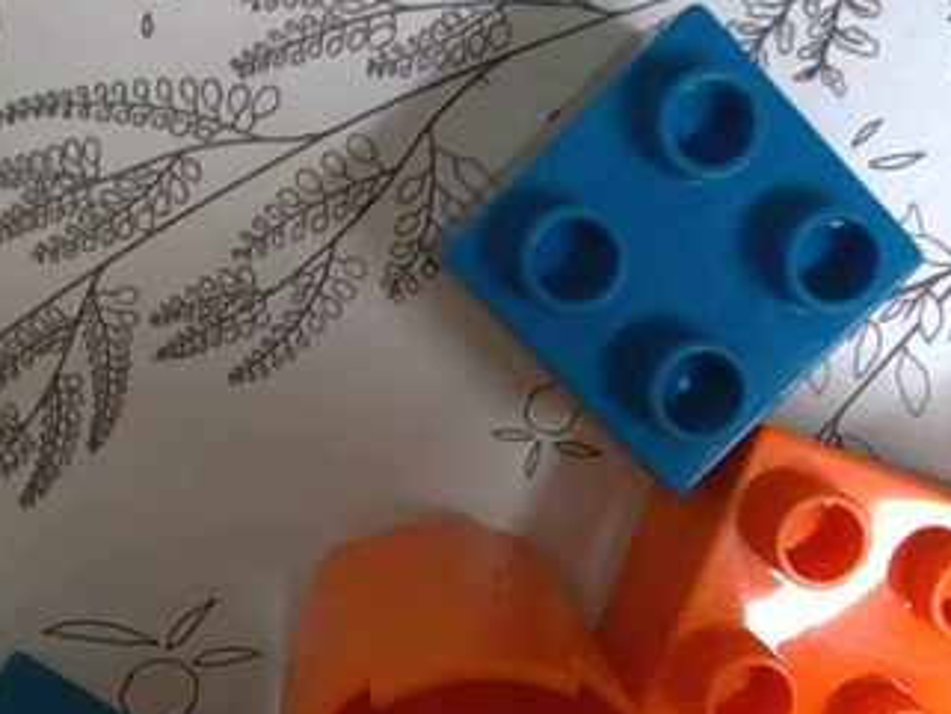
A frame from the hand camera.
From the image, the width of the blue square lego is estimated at 1.2 inches.
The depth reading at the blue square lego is 4.0 inches.
